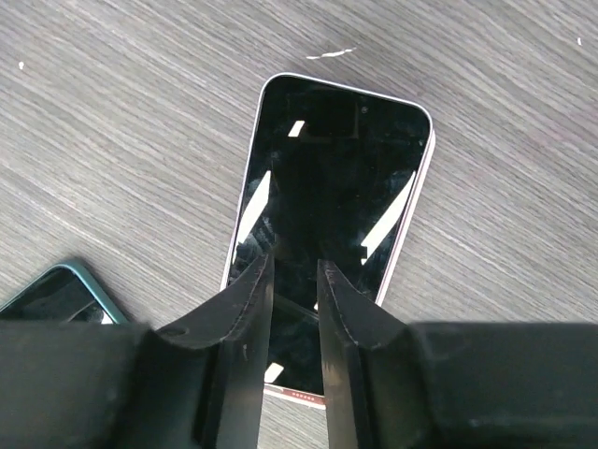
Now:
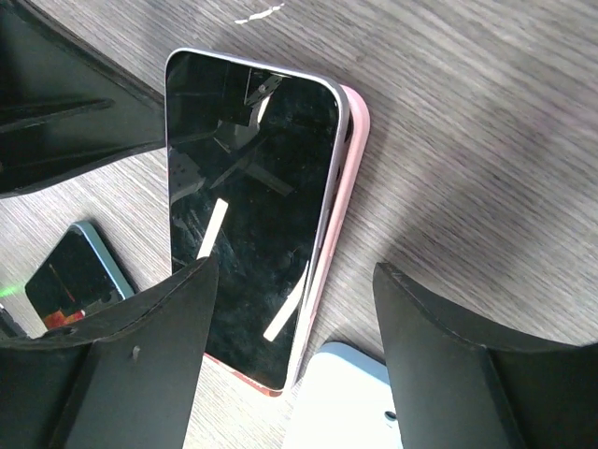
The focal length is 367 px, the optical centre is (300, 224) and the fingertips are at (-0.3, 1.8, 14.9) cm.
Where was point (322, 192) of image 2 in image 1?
[409, 193]
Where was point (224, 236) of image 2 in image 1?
[301, 244]
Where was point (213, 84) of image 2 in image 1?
[316, 104]
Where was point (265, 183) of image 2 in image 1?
[356, 190]
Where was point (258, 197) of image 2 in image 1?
[347, 203]
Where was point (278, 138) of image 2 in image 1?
[374, 150]
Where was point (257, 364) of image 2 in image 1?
[316, 374]
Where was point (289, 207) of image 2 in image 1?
[377, 209]
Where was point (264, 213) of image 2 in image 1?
[351, 217]
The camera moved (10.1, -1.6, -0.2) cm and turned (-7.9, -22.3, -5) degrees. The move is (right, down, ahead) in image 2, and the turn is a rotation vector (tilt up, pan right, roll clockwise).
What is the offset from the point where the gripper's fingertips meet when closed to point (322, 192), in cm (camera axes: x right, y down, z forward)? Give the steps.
Same point in image 1: (409, 193)
Lens distortion: small
Without the rotation = (409, 193) rotated by (7.9, 22.3, 5) degrees = (607, 146)
Shift in x = 607 - 322 = 285 px
Pixels from centre = 607 - 300 = 307 px
Depth = (focal length * move right - pixels from centre * move ahead) / shift = (367 * 10.1 - 307 * (-0.2)) / 285 = (3706.7 - (-61.4)) / 285 = 3768.1 / 285 = 13.2 cm
Right of the camera = (x - centre x) * depth / focal length = (322 - 300) * 13.2 / 367 = 0.8 cm
Down from the camera = (y - centre y) * depth / focal length = (192 - 224) * 13.2 / 367 = -1.2 cm
Offset = (right, down, depth) - fingertips = (0.8, -1.2, 13.2) - (-0.3, 1.8, 14.9) = (1.1, -3.0, -1.7) cm
Between the fingers? no
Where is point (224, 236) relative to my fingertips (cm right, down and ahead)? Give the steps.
Same point in image 1: (301, 244)
Lens distortion: small
Without the rotation = (301, 244) rotated by (7.9, 22.3, 5) degrees = (452, 199)
Shift in x = 452 - 224 = 228 px
Pixels from centre = 452 - 300 = 152 px
Depth = (focal length * move right - pixels from centre * move ahead) / shift = (367 * 10.1 - 152 * (-0.2)) / 228 = (3706.7 - (-30.4)) / 228 = 3737.1 / 228 = 16.4 cm
Right of the camera = (x - centre x) * depth / focal length = (224 - 300) * 16.4 / 367 = -3.4 cm
Down from the camera = (y - centre y) * depth / focal length = (236 - 224) * 16.4 / 367 = 0.5 cm
Offset = (right, down, depth) - fingertips = (-3.4, 0.5, 16.4) - (-0.3, 1.8, 14.9) = (-3.1, -1.3, 1.5) cm
Between the fingers? no
